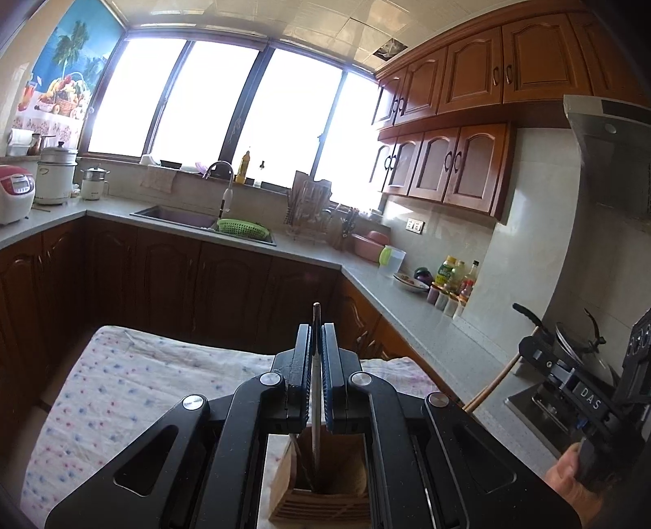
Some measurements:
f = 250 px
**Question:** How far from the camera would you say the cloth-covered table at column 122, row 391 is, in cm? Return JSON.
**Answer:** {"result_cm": 27.5}

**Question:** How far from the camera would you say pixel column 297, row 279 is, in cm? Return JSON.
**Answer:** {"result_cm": 126.8}

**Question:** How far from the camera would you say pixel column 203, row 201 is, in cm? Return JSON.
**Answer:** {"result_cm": 150.4}

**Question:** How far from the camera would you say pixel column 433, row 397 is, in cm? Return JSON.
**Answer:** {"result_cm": 6.5}

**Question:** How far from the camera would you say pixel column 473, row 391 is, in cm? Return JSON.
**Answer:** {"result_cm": 45.9}

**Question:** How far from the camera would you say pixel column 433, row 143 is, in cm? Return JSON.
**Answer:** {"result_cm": 112.9}

